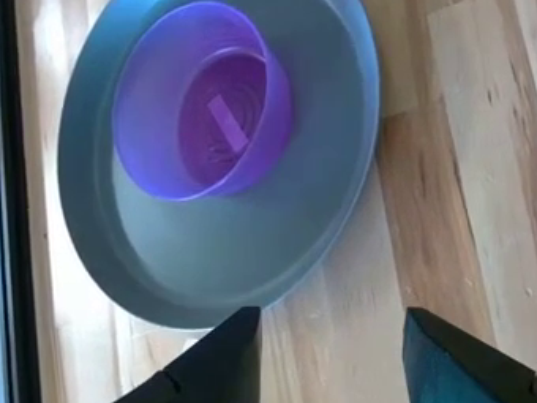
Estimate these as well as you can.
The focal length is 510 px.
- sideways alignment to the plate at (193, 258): Left by 81 mm
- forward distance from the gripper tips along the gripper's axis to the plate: 231 mm
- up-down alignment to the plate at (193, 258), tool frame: Down by 74 mm
